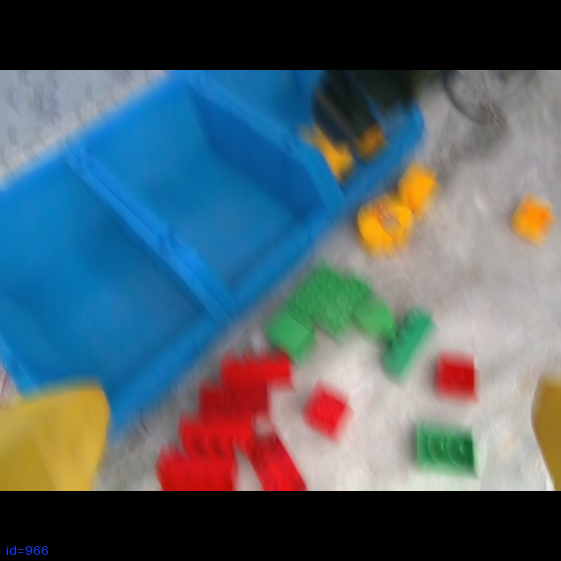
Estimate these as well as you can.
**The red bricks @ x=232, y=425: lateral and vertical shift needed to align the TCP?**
73 millimeters to the left, 228 millimeters down.

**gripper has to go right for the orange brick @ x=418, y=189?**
Yep.

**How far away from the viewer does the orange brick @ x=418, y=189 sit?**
~483 millimeters.

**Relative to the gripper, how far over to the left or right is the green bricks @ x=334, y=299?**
18 millimeters to the right.

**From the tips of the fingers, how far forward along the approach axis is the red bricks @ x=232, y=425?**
~196 millimeters.

